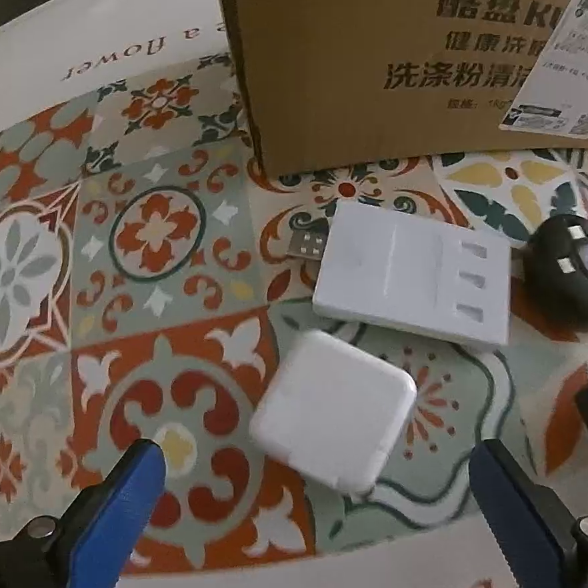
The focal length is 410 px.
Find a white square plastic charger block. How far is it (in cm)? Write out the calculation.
Position in the image: (334, 409)
Edges: (272, 381), (394, 442)
Apparent span = √((394 − 272)² + (442 − 381)²) = 136 px
True span ≈ 4.3 cm
Depth = focal length × true span / apparent span = 410 × 4.3 / 136 = 13.0 cm
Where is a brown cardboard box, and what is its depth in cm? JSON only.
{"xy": [393, 12], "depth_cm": 10.4}
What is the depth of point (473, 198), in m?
0.186
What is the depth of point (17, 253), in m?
0.180
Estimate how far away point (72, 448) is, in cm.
14.9
